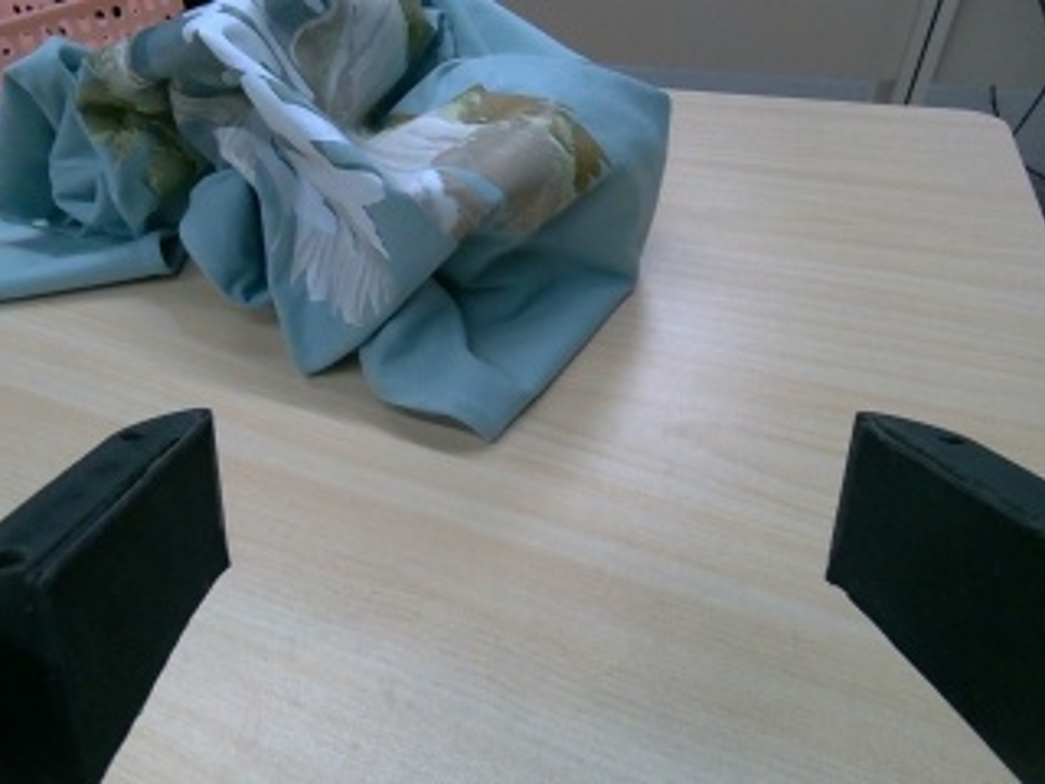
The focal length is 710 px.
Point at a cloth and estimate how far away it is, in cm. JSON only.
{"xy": [422, 138], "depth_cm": 25.7}
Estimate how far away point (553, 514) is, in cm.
21.1
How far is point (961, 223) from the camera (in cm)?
32.9
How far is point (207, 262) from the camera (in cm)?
27.4
